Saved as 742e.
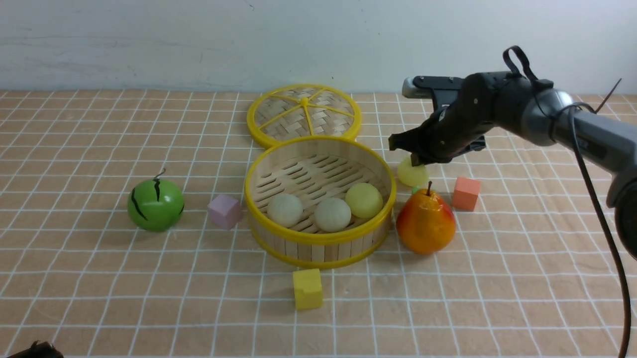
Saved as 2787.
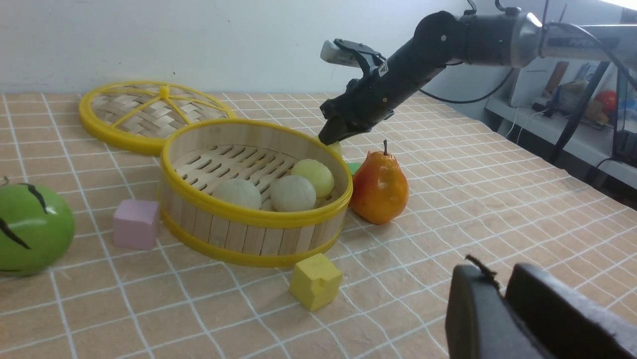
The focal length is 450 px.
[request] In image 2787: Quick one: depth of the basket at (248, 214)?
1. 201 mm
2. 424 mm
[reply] 2
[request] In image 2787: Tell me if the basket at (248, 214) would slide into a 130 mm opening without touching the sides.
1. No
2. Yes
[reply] 1
